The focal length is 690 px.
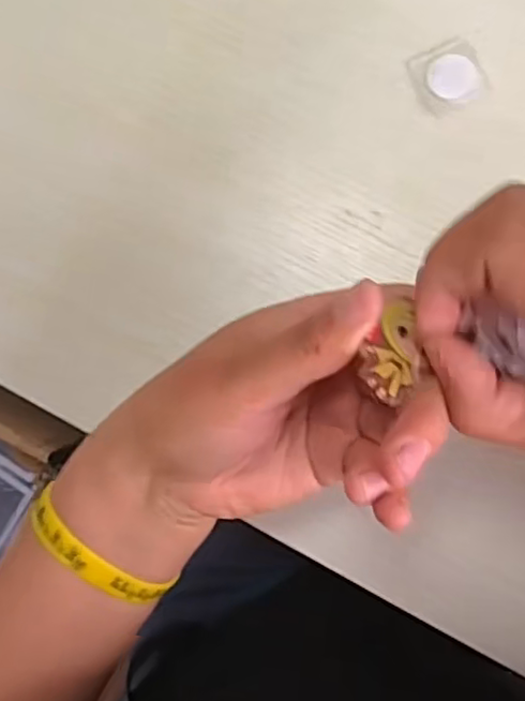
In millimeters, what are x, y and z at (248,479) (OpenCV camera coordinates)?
(-5, 48, 259)

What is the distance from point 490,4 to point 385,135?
8.1 cm

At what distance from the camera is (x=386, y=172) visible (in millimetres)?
332

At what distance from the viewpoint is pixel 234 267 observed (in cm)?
34.0

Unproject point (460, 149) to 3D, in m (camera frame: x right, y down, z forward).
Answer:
(0.094, -0.096, 0.326)

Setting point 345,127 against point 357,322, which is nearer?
point 357,322

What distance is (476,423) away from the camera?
8.14 inches

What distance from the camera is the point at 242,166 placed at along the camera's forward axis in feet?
1.13

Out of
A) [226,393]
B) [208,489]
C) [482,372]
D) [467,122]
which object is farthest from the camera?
[467,122]

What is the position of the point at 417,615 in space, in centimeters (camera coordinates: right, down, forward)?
(7.1, 12.1, 31.1)

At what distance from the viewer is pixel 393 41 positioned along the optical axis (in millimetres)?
338

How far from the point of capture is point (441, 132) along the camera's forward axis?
0.33 metres

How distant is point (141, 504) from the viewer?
0.27 metres

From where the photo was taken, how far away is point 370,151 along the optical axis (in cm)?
33.5

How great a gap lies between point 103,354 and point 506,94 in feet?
0.76

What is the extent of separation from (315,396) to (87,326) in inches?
5.62

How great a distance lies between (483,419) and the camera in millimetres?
206

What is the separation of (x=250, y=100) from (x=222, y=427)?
19.1 cm

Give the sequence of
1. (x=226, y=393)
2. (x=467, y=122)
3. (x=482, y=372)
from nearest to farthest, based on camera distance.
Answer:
(x=482, y=372) → (x=226, y=393) → (x=467, y=122)

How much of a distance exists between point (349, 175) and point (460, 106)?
0.202 ft

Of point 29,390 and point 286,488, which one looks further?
point 29,390

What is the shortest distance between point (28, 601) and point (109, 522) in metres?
0.07

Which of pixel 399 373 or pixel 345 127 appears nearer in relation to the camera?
pixel 399 373
